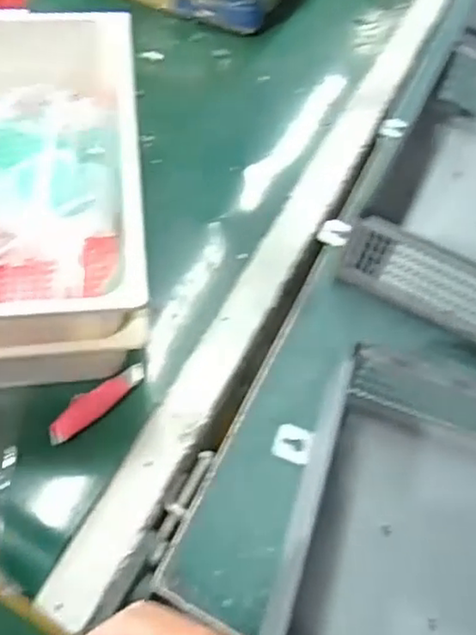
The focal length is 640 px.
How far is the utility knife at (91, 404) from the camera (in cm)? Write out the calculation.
Opposite edges: (49, 435), (144, 368)
Physical size across the line of sight ≈ 11.2 cm
Size in pixels = √((144 - 49)² + (435 - 368)²) = 116 px
Depth = focal length · physical size / size in pixels = 640 · 11.2 / 116 = 61.8 cm
